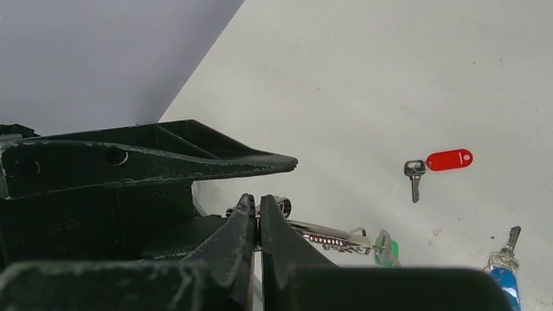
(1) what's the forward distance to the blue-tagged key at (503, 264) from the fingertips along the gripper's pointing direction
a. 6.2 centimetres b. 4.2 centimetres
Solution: a.
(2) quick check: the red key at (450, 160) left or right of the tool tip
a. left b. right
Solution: b.
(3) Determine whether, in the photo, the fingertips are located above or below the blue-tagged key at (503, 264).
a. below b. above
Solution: b.
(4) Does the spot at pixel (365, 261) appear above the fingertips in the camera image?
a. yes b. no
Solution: b.
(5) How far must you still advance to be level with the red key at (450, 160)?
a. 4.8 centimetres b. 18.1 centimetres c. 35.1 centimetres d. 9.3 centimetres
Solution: b.
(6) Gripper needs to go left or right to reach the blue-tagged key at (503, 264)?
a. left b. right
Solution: b.
